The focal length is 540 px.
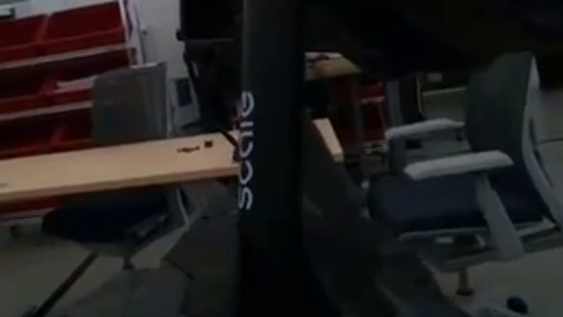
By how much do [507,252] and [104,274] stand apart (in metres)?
2.192

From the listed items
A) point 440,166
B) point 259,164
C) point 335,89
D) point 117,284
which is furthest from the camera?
point 335,89

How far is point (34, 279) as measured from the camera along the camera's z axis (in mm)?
2954

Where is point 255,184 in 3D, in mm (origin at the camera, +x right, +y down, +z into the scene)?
(-4, 4, 85)

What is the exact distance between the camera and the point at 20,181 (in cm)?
183.5

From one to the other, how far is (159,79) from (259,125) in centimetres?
251.7

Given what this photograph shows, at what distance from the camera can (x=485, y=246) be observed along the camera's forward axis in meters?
1.524

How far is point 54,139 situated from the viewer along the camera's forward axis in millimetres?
3336

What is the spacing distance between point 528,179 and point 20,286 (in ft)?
8.555

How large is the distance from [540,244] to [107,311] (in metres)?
1.873

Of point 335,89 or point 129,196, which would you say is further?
point 335,89

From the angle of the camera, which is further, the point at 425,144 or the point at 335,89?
the point at 335,89

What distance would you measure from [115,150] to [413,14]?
7.386 feet

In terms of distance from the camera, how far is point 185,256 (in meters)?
0.076

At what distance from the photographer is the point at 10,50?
3.276m

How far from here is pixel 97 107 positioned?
8.211 ft

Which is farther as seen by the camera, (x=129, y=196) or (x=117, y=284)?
(x=117, y=284)

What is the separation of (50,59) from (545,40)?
11.726 feet

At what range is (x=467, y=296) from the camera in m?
2.255

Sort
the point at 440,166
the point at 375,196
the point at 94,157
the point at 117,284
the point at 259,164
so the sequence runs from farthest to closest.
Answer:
1. the point at 117,284
2. the point at 94,157
3. the point at 375,196
4. the point at 440,166
5. the point at 259,164

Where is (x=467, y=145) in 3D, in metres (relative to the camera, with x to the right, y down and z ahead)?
(0.549, -0.041, 1.714)

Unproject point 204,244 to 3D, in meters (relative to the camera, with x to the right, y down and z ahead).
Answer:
(-0.012, 0.013, 0.080)

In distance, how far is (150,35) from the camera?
3.487 meters
